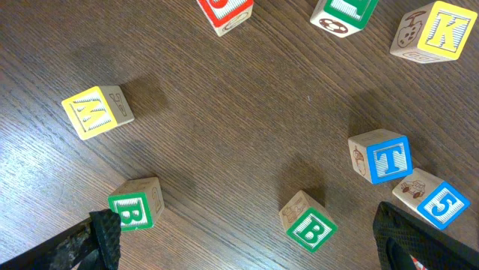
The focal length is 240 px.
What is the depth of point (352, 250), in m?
0.226
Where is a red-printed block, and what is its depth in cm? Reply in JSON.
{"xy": [228, 12], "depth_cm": 15.6}
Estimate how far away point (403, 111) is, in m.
0.200
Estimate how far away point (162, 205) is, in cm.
21.1
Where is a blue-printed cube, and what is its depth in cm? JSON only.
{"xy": [379, 150], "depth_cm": 17.4}
